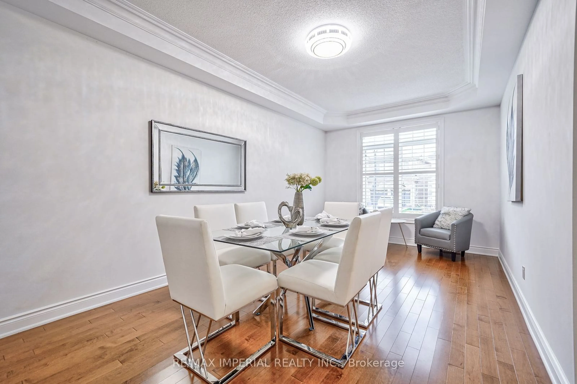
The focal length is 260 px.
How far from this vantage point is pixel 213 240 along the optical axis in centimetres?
171

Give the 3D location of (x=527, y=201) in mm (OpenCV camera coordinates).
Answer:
(2089, 87, 2291)

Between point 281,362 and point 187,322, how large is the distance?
0.96 m

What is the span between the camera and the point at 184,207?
10.5 ft

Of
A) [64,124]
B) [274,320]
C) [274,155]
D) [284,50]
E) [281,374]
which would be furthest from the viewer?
[274,155]

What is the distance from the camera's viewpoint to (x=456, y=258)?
4168mm

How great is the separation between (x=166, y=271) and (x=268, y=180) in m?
2.99

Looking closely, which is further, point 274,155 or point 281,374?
point 274,155

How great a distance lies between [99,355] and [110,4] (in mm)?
2745

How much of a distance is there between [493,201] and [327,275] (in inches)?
162

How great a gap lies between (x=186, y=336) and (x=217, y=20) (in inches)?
109

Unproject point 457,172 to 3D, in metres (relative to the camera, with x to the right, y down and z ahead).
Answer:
(3.03, -0.35, 4.71)

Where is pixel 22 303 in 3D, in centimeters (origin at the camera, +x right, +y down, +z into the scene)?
(-209, 88, 206)

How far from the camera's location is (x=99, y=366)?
5.36 ft

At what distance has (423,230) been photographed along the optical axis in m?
4.36

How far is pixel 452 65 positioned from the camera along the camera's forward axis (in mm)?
3391

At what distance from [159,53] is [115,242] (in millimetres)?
1964

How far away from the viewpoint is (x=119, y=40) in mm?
2459

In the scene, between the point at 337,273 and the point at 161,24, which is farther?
the point at 161,24

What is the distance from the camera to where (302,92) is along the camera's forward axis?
4344mm

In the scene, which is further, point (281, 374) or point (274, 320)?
point (274, 320)

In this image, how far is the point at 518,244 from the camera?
267 cm

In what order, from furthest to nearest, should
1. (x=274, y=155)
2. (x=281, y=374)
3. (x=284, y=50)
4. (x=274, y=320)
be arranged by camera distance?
(x=274, y=155), (x=284, y=50), (x=274, y=320), (x=281, y=374)
